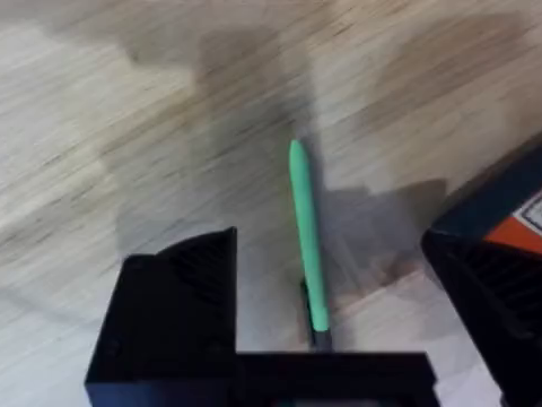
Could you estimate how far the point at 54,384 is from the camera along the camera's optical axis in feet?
0.73

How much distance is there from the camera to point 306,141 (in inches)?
8.66

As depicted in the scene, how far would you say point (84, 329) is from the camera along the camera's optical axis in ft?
0.72

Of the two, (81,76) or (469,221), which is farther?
(469,221)

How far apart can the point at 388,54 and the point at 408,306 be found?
15.1 cm

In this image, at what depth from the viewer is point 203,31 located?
0.19 m

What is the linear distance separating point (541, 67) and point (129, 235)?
243mm

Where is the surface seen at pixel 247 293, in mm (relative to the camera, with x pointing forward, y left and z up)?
(236, 14, -52)

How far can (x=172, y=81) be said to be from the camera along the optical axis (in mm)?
196

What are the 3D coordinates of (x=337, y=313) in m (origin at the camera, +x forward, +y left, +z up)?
(0.254, -0.040, -0.067)

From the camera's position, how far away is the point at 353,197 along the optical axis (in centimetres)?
23.5

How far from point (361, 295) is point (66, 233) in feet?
0.57

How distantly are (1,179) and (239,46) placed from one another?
5.19 inches

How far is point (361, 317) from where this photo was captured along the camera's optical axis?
259 millimetres

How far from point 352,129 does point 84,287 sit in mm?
167

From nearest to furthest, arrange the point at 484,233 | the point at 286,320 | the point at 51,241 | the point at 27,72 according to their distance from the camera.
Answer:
the point at 27,72 < the point at 51,241 < the point at 484,233 < the point at 286,320

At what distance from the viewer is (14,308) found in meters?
0.21

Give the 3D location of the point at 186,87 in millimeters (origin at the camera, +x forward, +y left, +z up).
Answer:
(198, 41, 56)

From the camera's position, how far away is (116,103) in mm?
193

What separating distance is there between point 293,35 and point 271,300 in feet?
0.47

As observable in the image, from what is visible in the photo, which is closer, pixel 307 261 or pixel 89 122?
pixel 89 122

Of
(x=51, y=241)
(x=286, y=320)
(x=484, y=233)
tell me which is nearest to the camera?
(x=51, y=241)
